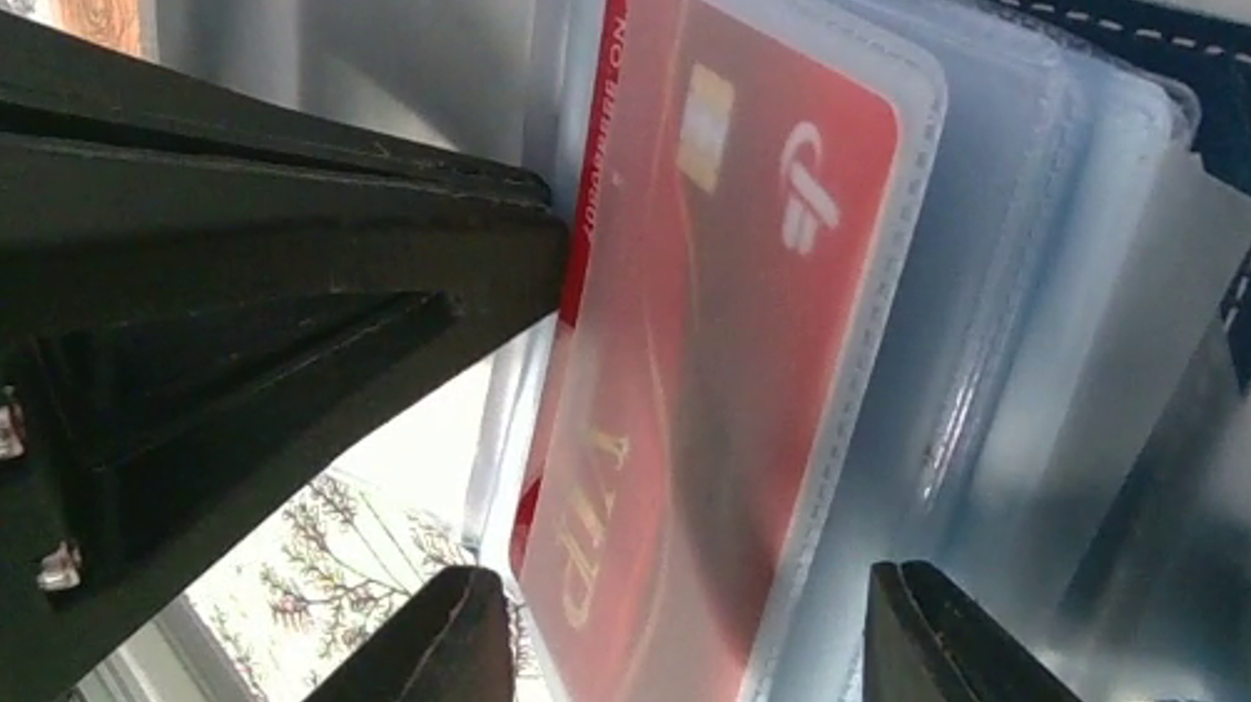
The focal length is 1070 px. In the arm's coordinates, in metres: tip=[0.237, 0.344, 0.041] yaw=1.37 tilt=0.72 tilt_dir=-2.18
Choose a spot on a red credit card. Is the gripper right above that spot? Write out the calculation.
Red credit card: at (716, 354)
Where the gripper would land: (785, 564)
Gap right in the picture ≈ -0.010 m
Gap up in the picture ≈ 0.019 m
Picture right, in the arm's axes = (cos(yaw), sin(yaw)) = (cos(1.37), sin(1.37)) = (0.199, 0.980)
Picture up, in the arm's axes = (-sin(yaw), cos(yaw)) = (-0.980, 0.199)
Move = gap right × picture right + gap up × picture up = -0.010 × (0.199, 0.980) + 0.019 × (-0.980, 0.199) = (-0.021, -0.006) m
New position = tip + move = (0.237, 0.344) + (-0.021, -0.006) = (0.216, 0.338) m
Length of the move = √((-0.021)² + (-0.006)²) = 0.022 m
Lined up (within 0.02 m)? 0.022 ≥ 0.02, so no
